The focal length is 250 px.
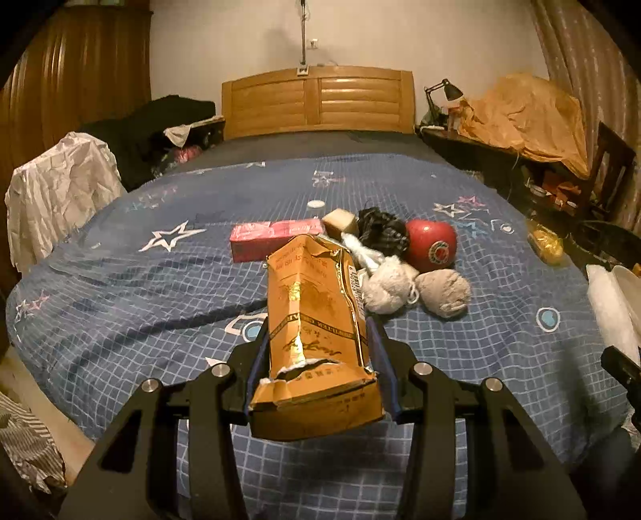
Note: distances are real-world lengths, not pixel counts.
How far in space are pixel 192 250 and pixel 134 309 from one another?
142 mm

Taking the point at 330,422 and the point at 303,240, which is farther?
the point at 303,240

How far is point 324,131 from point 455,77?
3.902 ft

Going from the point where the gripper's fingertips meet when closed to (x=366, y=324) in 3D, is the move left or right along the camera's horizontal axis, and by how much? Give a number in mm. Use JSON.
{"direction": "right", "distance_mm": 21}

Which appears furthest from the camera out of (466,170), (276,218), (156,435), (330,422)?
(466,170)

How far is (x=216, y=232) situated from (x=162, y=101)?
194.6 centimetres

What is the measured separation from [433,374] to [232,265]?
0.305 m

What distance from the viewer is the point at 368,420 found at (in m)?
0.081

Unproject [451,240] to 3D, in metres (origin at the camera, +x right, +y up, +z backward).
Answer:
(0.163, 0.030, -0.282)

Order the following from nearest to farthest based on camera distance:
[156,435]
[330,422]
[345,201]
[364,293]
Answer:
[156,435] → [330,422] → [364,293] → [345,201]

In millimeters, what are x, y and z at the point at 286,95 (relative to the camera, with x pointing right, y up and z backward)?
(-276, 1281, -1535)

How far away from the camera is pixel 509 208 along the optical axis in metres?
0.488

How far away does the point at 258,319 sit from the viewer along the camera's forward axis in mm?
247

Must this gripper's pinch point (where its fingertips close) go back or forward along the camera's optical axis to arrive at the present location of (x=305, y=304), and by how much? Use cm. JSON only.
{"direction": "back", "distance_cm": 3.2}

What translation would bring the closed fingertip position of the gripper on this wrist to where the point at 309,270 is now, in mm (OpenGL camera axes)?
(-6, 32, 15)

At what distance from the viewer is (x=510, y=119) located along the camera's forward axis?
104.2cm

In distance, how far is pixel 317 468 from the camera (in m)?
0.123

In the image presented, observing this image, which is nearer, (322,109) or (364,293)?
(364,293)

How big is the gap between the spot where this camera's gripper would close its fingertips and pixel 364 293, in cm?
11.2

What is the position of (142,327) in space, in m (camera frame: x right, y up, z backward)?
(-0.207, -0.072, -0.218)

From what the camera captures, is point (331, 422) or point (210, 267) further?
point (210, 267)

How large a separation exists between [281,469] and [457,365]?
0.168 meters

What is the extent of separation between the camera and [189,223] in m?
0.474

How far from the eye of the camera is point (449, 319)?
23.5 cm

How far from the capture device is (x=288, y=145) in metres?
1.233

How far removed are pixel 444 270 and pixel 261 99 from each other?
6.371 ft

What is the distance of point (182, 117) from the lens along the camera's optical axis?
1.376 m
